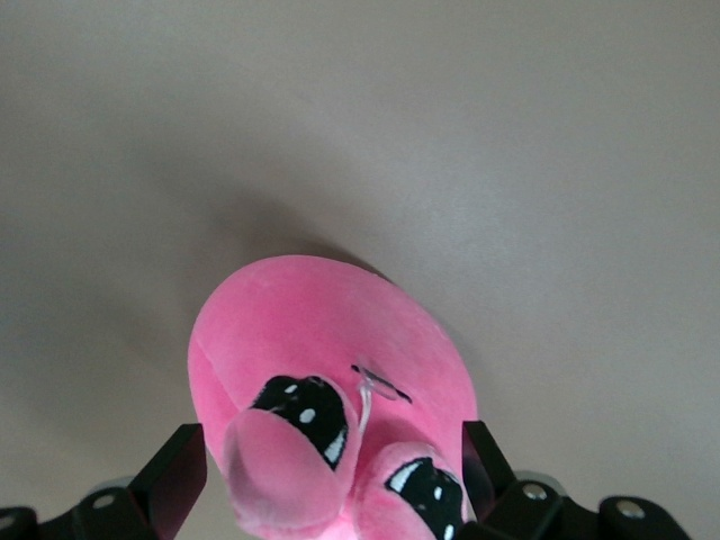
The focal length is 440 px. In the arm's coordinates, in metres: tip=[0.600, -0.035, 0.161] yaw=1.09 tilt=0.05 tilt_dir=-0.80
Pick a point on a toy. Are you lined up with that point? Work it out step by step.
Toy: at (333, 396)
Where the gripper would land: (334, 430)
Offset right in the image ≈ -0.001 m
Offset up in the image ≈ 0.010 m
Image right, in the arm's axes = (cos(yaw), sin(yaw)) = (cos(1.09), sin(1.09)) = (0.462, 0.887)
Image up, in the arm's axes = (-sin(yaw), cos(yaw)) = (-0.887, 0.462)
Move = offset right * image right + offset up * image up = -0.001 * (0.462, 0.887) + 0.010 * (-0.887, 0.462) = (-0.009, 0.004) m
Target = tip + move = (0.600, -0.035) + (-0.009, 0.004) = (0.591, -0.031) m
Distance to move = sqrt((-0.009)^2 + 0.004^2) = 0.010 m
Lined up (within 0.02 m)? 0.010 < 0.02, so yes
